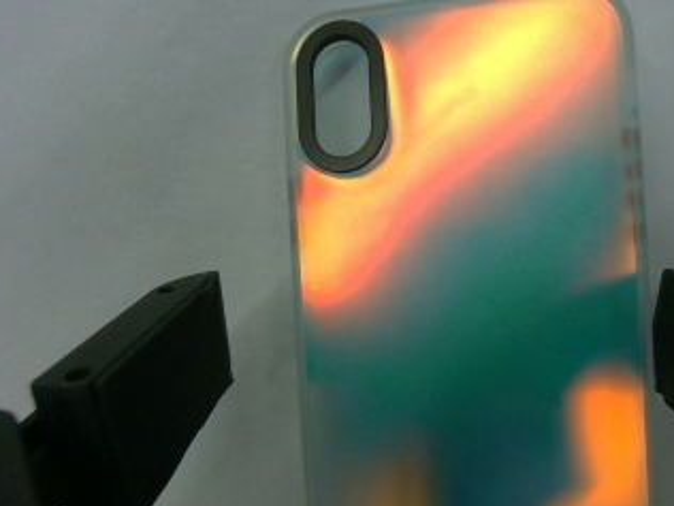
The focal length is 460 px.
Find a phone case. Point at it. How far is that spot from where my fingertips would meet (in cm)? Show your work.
Where the fingertips would meet: pixel (440, 287), depth ≈ 11.4 cm
Phone case: pixel (470, 265), depth ≈ 10.5 cm
Forward = object depth − fingertip depth = 10.5 − 11.4 = -0.9 cm
Right of the fingertips ≈ 0.6 cm
Down from the fingertips ≈ -0.5 cm
Distance = √(forward² + right² + down²) = √((-0.9)² + 0.6² + (-0.5)²) = 1.2 cm
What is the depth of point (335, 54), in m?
0.111
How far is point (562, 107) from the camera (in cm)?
10.4
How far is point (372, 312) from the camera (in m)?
0.107
